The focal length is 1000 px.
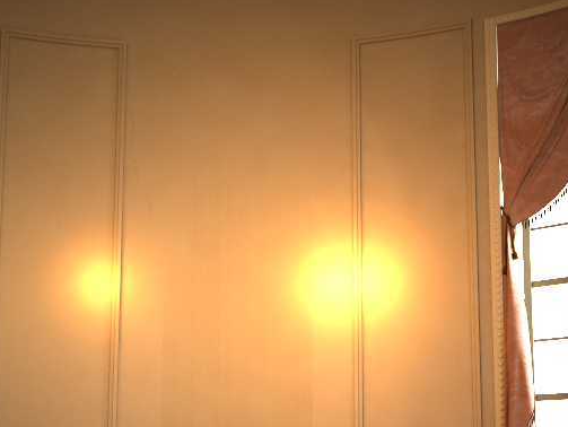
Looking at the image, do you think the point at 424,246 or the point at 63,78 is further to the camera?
the point at 63,78

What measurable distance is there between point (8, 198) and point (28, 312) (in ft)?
2.14

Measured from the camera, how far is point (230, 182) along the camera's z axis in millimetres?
5876

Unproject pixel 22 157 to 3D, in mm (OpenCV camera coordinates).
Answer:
(-1476, -308, 5763)

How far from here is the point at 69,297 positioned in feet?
18.5

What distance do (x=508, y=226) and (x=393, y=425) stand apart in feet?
4.05

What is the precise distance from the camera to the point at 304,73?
6.00m

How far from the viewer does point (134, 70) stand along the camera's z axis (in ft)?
19.8

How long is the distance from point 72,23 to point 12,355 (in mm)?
1977

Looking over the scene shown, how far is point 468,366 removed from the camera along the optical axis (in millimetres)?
5262

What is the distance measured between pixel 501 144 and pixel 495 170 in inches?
5.8

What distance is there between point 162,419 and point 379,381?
1.23 metres

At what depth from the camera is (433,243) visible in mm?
5515

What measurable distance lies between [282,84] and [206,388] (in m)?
1.83

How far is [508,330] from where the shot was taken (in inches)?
200

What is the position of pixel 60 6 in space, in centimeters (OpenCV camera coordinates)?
(-130, -119, 605)

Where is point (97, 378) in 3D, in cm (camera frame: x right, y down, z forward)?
(-104, 92, 554)

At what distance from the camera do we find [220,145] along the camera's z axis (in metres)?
5.94

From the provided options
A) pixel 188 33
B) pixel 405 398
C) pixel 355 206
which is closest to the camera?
pixel 405 398

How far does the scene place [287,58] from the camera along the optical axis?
604 cm

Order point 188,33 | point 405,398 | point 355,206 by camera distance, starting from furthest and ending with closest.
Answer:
point 188,33, point 355,206, point 405,398

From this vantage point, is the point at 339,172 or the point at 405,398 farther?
the point at 339,172

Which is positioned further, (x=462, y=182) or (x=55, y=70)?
(x=55, y=70)
